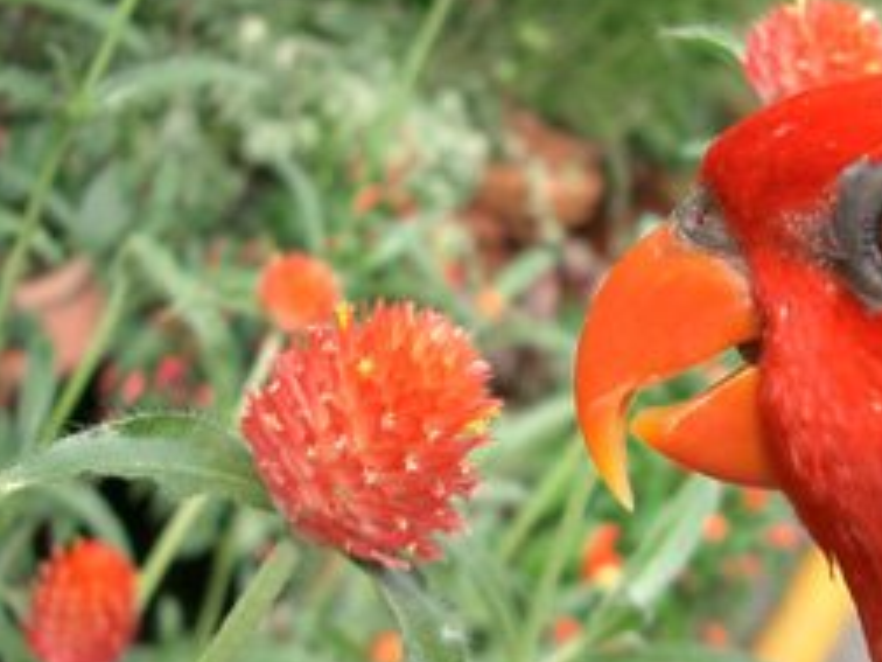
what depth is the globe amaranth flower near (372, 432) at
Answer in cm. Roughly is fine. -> Approximately 15cm.
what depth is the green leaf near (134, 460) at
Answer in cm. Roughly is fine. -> Approximately 15cm.
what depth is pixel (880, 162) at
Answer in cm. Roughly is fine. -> Approximately 16cm.
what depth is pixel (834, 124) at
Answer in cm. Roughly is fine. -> Approximately 16cm.
